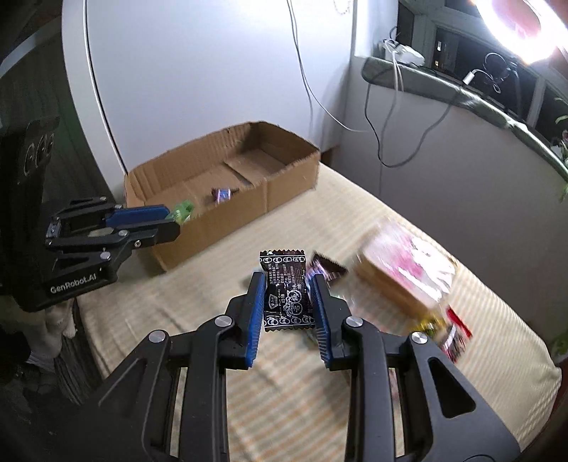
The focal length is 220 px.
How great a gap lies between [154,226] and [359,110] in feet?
2.057

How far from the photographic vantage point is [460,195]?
44.4 cm

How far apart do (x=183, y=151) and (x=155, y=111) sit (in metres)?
0.091

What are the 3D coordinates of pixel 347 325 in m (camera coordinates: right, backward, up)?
(0.024, -0.076, -0.039)

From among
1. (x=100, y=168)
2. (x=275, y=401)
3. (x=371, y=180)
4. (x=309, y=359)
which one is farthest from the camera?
(x=371, y=180)

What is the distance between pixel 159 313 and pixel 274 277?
160 millimetres

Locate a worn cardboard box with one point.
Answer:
(227, 185)

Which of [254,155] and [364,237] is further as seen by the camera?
[254,155]

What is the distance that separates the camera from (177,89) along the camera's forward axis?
28.0 cm

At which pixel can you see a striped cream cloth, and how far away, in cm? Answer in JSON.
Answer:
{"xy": [288, 391], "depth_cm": 14.9}

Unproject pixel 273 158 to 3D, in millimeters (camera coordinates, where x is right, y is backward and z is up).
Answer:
(-21, -382, 119)

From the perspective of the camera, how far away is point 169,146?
0.335 m

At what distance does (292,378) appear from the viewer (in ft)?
0.517

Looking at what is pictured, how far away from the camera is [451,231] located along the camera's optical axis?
1.666 ft

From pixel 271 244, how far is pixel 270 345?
11.9cm

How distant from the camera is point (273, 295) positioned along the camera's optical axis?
0.114m

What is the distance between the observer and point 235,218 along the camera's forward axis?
0.250m

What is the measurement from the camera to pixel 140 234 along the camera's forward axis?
0.132 meters

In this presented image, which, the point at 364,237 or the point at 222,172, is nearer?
the point at 364,237
